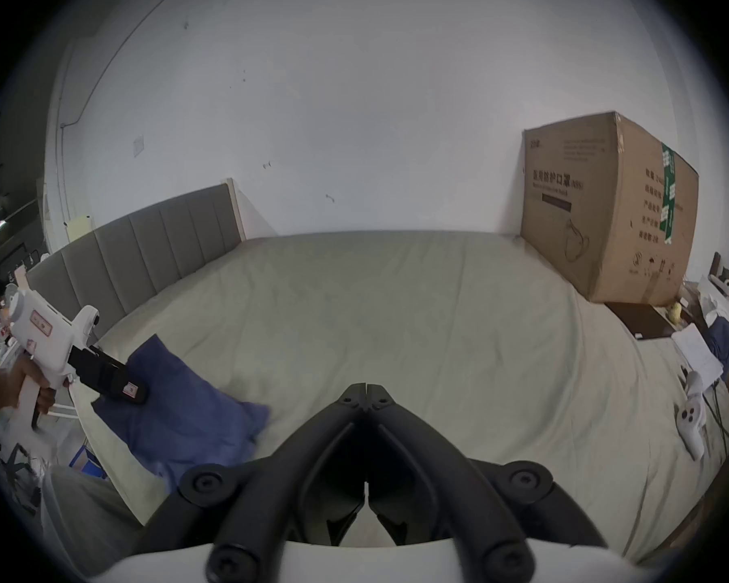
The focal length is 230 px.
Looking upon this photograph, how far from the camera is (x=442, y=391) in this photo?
29.3cm

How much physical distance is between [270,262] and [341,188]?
50.6 cm

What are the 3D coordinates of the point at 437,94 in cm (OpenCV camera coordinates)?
(31.2, -84.3, 71.8)

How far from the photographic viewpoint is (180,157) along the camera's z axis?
3.477 ft

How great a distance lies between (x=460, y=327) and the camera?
0.408 metres

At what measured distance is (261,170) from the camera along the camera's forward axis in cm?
104.9

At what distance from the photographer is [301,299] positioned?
21.64 inches

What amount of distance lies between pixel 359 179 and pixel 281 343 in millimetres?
859

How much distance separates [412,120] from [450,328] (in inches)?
35.53

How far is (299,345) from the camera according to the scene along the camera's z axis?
1.327 feet

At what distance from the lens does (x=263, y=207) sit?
1156mm

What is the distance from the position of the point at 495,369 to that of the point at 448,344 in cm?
9.3

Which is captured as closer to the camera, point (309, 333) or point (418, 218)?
point (309, 333)

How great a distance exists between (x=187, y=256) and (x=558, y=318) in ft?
4.395

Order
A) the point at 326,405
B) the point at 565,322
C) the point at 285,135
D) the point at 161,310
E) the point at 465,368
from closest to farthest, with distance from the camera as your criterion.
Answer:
the point at 326,405
the point at 465,368
the point at 565,322
the point at 161,310
the point at 285,135

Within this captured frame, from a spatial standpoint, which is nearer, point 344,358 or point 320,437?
point 320,437

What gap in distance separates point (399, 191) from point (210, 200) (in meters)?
0.952

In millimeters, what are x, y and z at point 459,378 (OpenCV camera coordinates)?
(140, 129, 308)

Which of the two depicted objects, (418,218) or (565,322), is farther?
(418,218)

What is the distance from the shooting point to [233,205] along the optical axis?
1135 millimetres

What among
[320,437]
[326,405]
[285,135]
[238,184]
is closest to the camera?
[320,437]

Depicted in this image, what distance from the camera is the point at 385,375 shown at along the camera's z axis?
1.088 ft

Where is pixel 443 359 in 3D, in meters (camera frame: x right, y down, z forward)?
(0.127, 0.109, 0.346)
